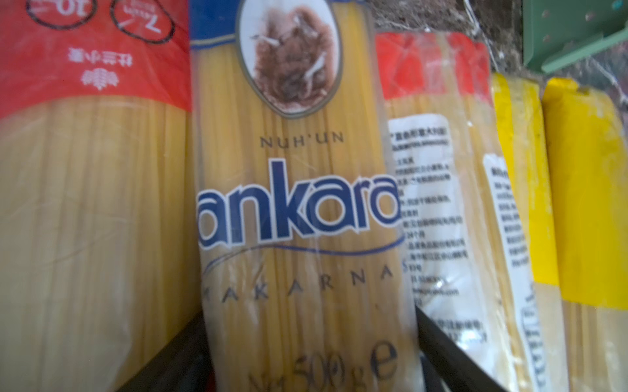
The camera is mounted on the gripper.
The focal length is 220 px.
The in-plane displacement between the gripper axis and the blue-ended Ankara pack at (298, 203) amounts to 0.002 m left and 0.053 m up.
